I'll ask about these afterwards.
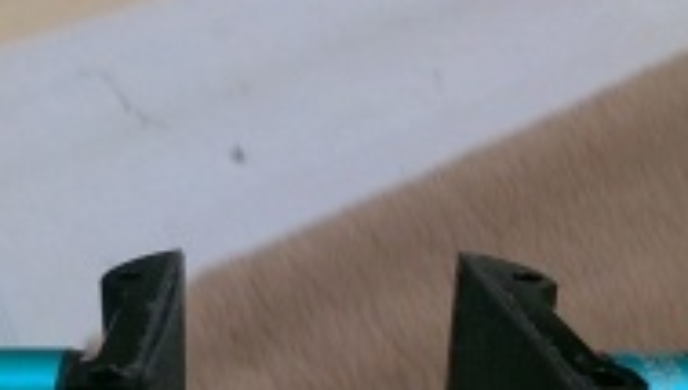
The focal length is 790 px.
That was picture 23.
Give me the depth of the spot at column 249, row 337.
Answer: 8.3 inches
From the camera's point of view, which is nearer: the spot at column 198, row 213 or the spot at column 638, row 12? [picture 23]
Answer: The spot at column 198, row 213
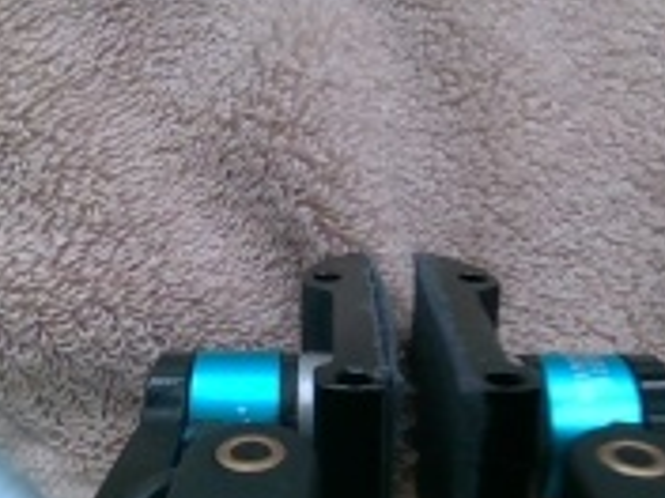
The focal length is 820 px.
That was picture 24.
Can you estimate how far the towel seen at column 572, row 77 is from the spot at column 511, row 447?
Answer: 3.3 inches
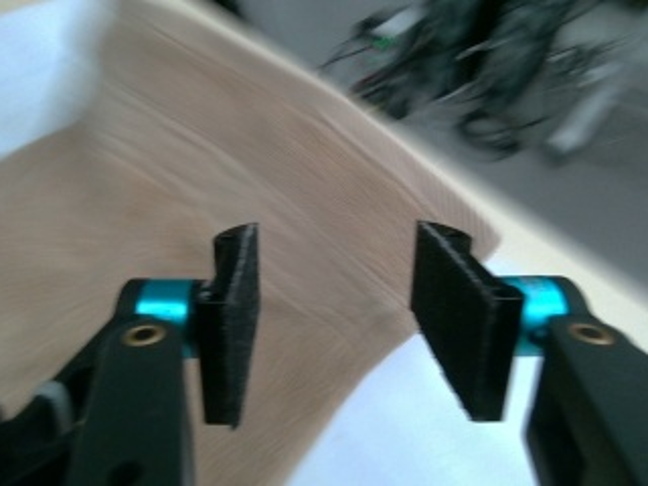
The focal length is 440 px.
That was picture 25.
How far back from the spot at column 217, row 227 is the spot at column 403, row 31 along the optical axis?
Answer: 47.5 inches
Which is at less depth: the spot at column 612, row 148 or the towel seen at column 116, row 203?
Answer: The towel seen at column 116, row 203
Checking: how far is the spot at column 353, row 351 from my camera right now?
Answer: 10.0 inches
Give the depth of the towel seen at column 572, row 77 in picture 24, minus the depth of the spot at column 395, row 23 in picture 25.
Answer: -54.5 inches
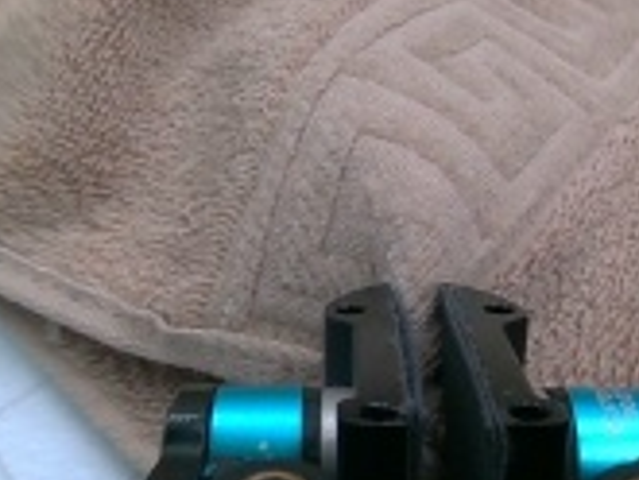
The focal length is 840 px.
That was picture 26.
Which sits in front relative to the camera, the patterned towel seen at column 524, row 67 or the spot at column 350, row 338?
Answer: The spot at column 350, row 338
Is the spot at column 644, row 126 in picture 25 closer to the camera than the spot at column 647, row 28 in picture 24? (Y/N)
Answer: N
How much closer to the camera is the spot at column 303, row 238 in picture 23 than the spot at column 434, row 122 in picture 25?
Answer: 48.1 inches
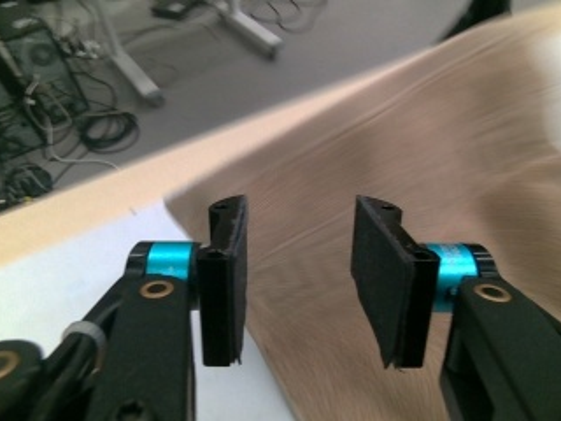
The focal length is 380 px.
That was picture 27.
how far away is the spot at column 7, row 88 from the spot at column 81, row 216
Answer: 47.4 inches
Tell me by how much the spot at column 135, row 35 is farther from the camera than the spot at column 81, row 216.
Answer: 57.9 inches
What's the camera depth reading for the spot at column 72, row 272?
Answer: 10.9 inches
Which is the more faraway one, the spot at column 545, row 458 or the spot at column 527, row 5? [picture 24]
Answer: The spot at column 527, row 5
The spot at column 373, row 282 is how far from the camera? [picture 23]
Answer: 8.9 inches
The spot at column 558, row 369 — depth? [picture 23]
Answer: 3.1 inches
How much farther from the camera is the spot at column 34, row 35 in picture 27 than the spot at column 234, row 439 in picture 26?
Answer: 44.8 inches
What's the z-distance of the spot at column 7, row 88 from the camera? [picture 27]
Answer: 47.1 inches
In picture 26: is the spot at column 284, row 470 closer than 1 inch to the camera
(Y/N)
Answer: N
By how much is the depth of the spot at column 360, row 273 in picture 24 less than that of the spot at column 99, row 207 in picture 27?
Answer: 8.9 inches
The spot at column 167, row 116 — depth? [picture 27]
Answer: 54.9 inches
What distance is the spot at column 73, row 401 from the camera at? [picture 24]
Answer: 3.6 inches
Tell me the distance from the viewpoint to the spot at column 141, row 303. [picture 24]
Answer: 3.8 inches
